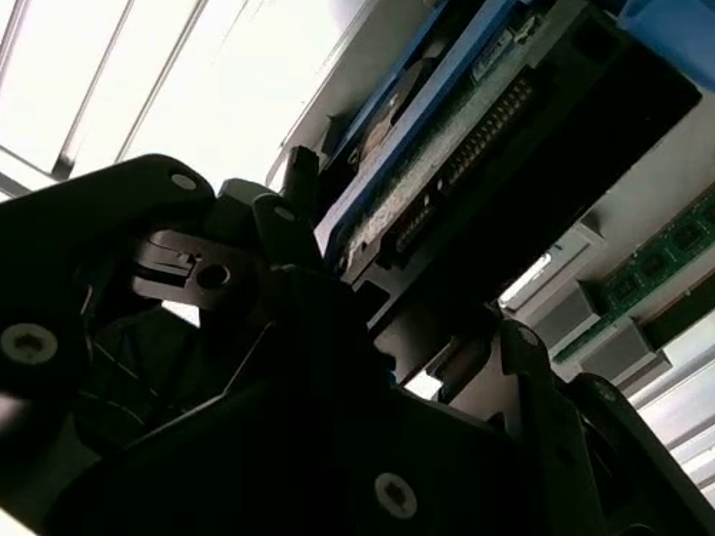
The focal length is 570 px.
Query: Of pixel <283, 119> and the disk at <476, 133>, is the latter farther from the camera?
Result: no
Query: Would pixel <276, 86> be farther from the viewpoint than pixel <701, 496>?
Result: yes
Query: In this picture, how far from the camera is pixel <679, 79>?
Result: 7.9 centimeters
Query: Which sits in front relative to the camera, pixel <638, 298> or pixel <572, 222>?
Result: pixel <572, 222>
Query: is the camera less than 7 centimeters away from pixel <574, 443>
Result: no
